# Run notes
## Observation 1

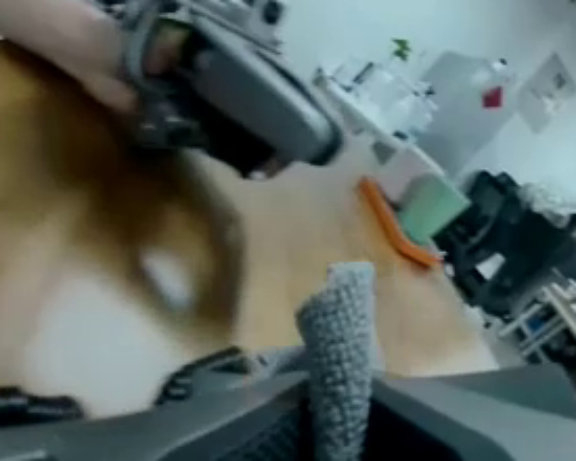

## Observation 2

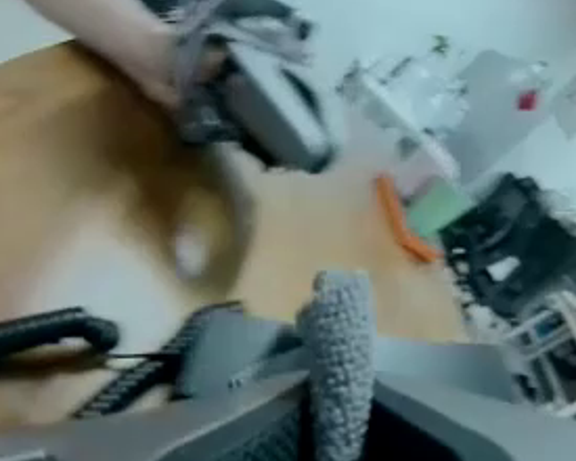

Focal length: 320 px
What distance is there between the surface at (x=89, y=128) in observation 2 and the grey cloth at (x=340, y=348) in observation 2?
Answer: about 0.23 m
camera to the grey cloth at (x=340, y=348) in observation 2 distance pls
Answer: about 0.08 m
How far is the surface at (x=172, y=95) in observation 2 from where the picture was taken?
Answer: about 0.26 m
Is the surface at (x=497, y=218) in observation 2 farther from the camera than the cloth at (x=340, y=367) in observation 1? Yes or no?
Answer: yes
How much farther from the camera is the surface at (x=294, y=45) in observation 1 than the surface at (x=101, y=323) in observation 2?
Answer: 1.92 m
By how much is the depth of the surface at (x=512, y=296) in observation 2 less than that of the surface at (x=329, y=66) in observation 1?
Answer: 0.64 m
